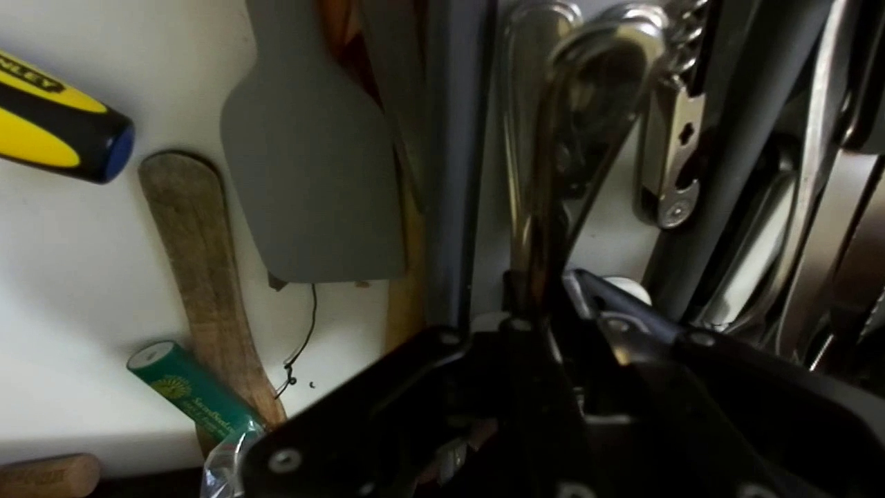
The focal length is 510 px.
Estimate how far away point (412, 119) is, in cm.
15.6
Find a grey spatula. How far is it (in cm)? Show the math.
Pixel: (314, 180)
Opposite edges: (224, 151), (389, 131)
Size in pixels = sqrt((389 - 224)^2 + (151 - 131)^2) = 166 px
Real size: about 5.4 cm
Depth = focal length * real size / size in pixels = 510 * 5.4 / 166 = 16.6 cm
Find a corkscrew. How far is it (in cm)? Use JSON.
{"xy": [675, 165], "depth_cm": 17.7}
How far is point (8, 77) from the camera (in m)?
0.140
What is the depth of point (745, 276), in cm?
21.6
